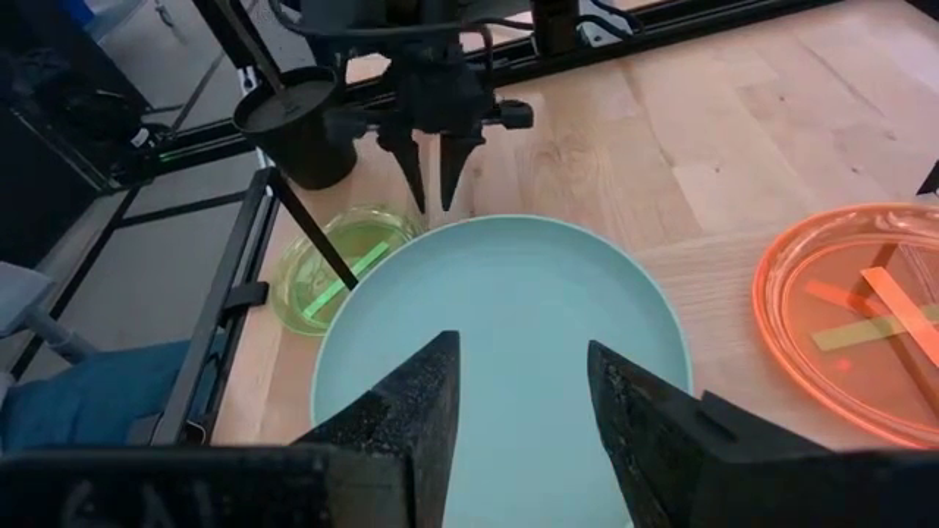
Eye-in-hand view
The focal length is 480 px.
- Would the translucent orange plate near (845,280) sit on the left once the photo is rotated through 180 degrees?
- Yes.
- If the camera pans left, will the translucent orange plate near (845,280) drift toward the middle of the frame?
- No.
